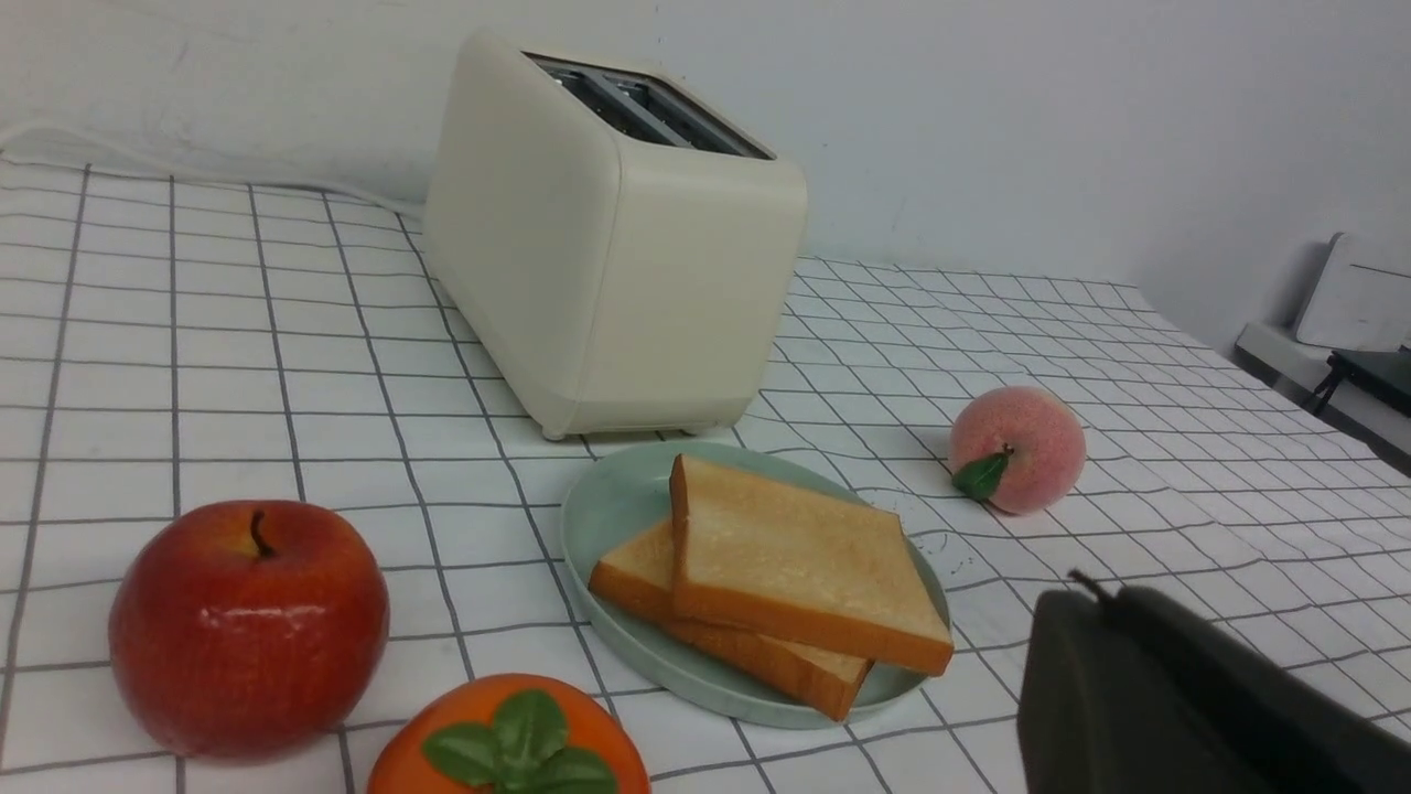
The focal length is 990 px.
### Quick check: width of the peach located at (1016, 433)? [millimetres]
75

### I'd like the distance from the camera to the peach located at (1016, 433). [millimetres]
570

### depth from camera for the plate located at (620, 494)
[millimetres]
494

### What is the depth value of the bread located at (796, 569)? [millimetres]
412

